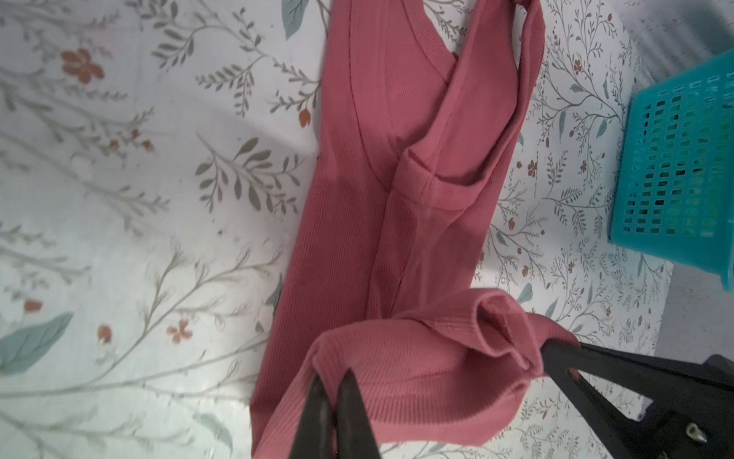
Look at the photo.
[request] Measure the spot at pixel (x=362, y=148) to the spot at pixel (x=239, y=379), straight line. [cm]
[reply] about 15.7 centimetres
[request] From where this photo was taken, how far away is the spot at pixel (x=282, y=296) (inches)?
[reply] about 6.8 inches
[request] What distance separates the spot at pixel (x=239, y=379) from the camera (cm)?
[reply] about 16.5 centimetres
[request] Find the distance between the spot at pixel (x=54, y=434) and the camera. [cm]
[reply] about 11.9 centimetres
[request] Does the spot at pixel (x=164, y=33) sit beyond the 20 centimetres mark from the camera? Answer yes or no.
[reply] no
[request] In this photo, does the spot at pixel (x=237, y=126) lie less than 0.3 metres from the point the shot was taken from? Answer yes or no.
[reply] yes
